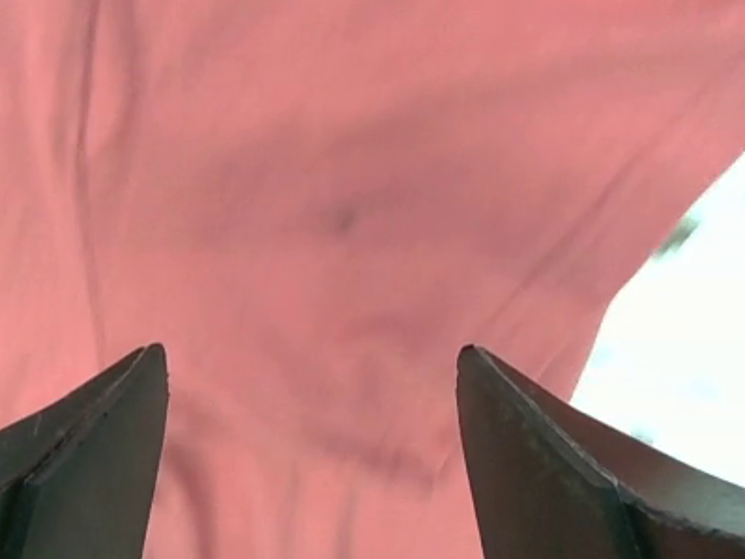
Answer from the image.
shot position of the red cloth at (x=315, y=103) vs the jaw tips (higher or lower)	higher
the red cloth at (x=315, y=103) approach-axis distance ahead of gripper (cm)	8
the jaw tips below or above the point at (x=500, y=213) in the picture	below
